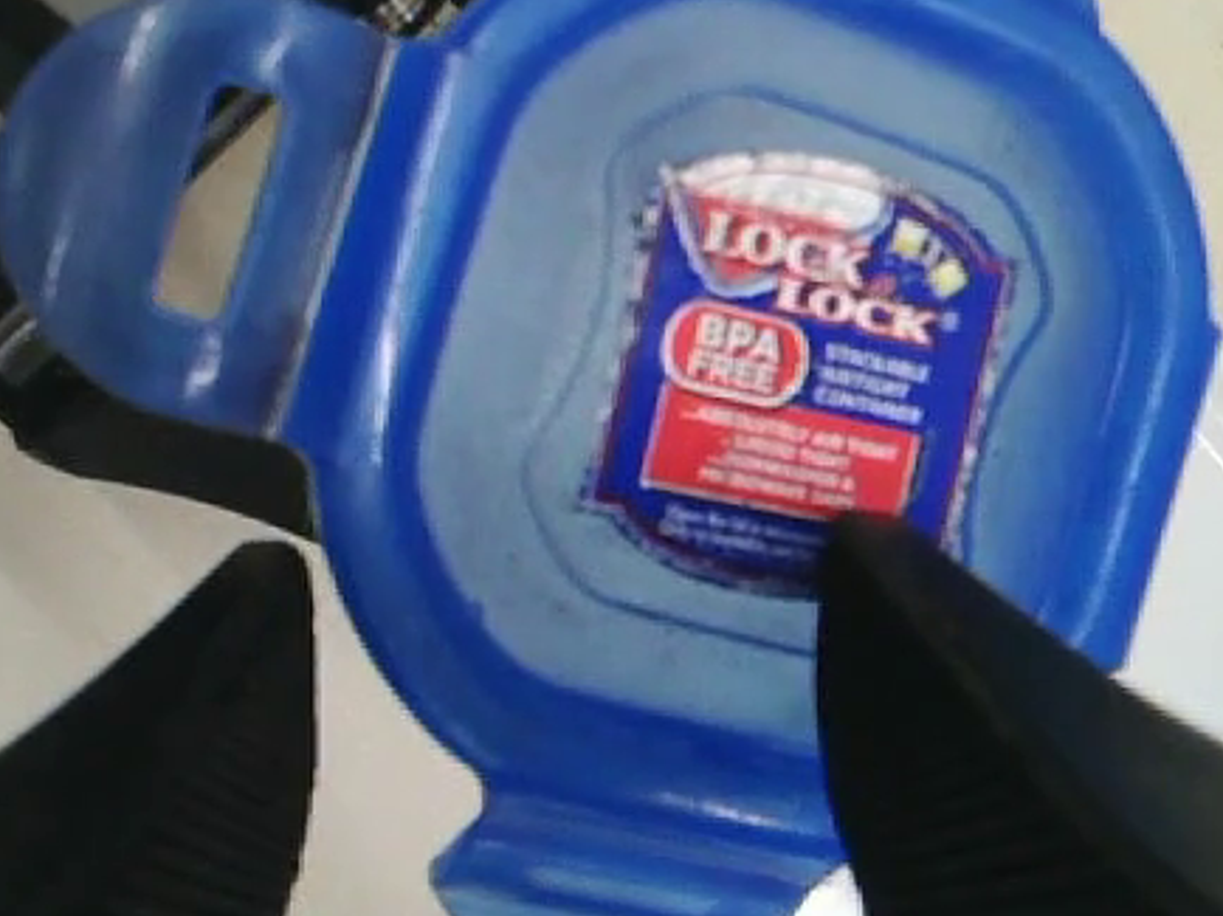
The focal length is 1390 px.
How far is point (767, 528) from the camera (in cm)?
12.5
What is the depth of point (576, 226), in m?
0.12
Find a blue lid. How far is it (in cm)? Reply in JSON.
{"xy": [773, 221], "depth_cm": 12.1}
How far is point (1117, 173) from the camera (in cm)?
12.9
